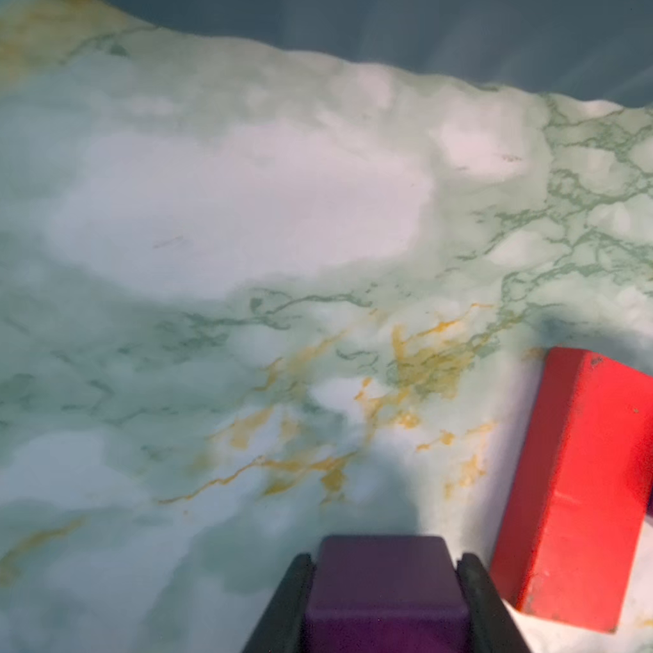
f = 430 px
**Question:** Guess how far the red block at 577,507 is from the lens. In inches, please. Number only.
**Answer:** 4.1

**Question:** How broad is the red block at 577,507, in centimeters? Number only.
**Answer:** 3.3

